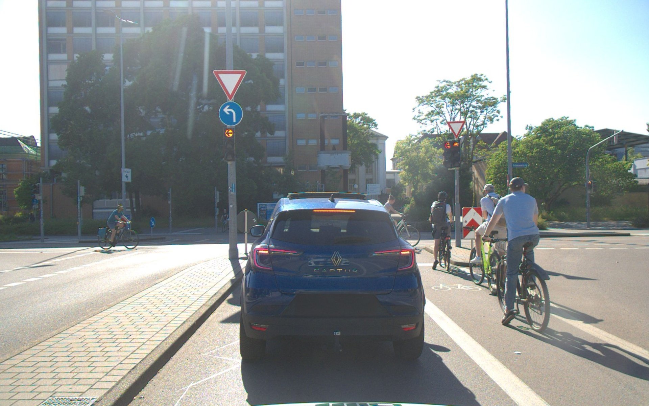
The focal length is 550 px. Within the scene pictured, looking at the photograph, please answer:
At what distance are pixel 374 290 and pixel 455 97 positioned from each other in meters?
62.8

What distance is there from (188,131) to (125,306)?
4423 centimetres

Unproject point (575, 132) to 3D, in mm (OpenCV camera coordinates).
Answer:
(19478, -5090, 43204)

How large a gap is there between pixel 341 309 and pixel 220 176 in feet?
166

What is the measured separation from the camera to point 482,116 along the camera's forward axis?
7154cm

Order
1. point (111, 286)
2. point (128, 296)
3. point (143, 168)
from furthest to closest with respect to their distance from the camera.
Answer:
point (143, 168)
point (111, 286)
point (128, 296)

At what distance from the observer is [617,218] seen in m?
43.5

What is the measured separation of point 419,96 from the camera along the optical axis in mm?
68728

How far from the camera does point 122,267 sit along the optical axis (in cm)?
1370

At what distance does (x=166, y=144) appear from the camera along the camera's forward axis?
50.3 metres

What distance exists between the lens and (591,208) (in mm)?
46492

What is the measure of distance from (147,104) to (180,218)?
13021 mm

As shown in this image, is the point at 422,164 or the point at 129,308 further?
the point at 422,164

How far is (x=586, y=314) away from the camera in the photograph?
762cm

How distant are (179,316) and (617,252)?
13.3 metres

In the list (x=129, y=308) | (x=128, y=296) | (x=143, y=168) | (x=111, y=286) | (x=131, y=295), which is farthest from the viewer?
(x=143, y=168)

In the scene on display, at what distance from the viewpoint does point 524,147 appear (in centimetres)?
4444

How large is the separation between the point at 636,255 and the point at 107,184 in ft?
161

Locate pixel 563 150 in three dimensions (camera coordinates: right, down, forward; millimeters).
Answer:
(18354, -3695, 42759)

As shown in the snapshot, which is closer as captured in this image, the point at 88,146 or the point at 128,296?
the point at 128,296

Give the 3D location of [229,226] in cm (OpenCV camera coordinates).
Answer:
(-801, 204, 4353)

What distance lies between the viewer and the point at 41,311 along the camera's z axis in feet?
26.2

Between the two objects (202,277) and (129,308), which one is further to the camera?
(202,277)
